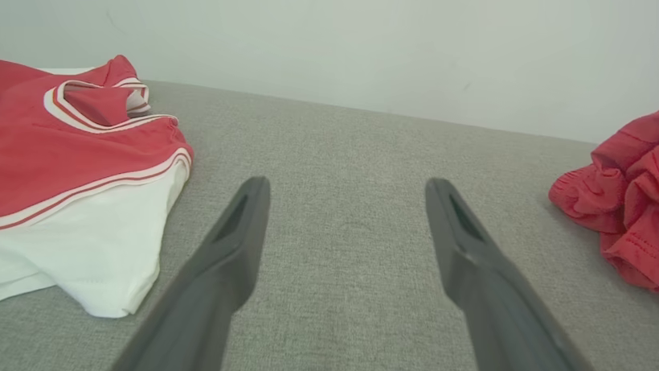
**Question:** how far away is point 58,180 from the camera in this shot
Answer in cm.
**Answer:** 26.9 cm

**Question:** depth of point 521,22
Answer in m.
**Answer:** 0.602 m

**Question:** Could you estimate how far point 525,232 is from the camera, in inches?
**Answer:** 11.8 in

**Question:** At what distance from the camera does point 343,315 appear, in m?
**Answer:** 0.221 m

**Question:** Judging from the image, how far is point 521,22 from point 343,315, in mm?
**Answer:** 589 mm

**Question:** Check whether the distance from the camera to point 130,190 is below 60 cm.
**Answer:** Yes

